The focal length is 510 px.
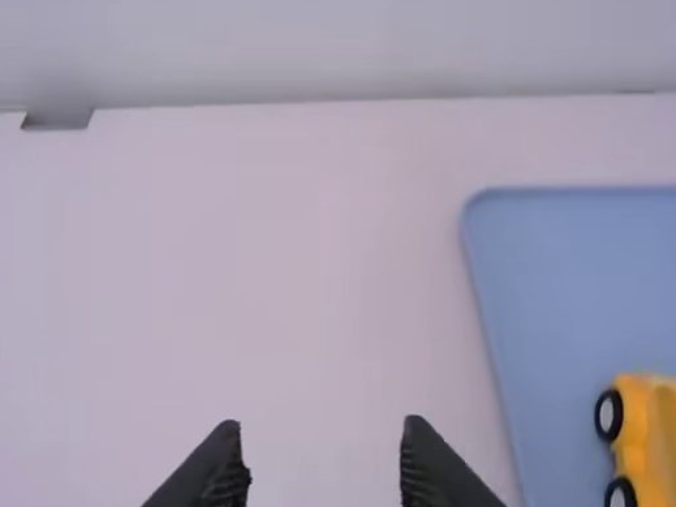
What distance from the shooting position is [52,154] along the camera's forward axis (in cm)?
44.5

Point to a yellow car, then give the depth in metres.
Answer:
[651, 442], 0.257 metres

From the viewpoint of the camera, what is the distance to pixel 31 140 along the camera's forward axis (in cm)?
45.8

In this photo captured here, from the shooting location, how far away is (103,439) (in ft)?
0.947

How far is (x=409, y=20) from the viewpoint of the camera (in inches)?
18.57

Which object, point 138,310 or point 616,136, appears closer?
point 138,310

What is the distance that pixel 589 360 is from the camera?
32.2 cm

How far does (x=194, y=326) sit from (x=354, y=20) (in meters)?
0.313

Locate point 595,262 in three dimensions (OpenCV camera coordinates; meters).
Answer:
(0.185, 0.007, 0.372)

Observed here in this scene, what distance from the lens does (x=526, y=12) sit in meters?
0.472

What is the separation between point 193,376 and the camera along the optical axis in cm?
31.5

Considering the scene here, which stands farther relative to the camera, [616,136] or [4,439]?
[616,136]

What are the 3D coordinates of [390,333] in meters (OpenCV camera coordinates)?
(0.034, 0.052, 0.336)

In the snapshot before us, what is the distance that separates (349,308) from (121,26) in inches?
13.31

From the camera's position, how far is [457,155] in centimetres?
44.8

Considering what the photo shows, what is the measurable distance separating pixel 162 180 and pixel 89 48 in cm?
16.4

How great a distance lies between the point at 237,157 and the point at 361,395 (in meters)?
0.241

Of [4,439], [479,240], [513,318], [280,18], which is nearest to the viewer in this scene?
[4,439]
